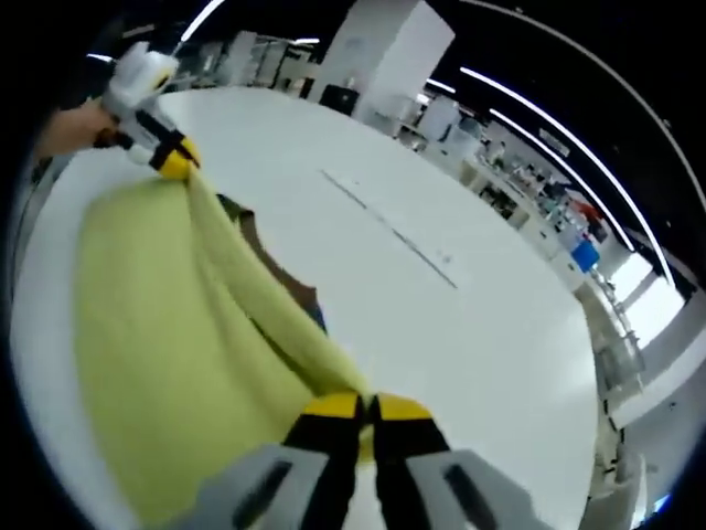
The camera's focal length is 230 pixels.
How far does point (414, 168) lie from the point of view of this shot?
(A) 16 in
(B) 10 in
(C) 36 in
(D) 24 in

(D) 24 in

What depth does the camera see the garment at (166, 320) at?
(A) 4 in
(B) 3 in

(A) 4 in

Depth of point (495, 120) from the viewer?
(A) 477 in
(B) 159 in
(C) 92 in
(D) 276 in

(B) 159 in

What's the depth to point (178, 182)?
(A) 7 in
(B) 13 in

(A) 7 in

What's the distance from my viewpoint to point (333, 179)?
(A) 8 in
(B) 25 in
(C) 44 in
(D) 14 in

(D) 14 in

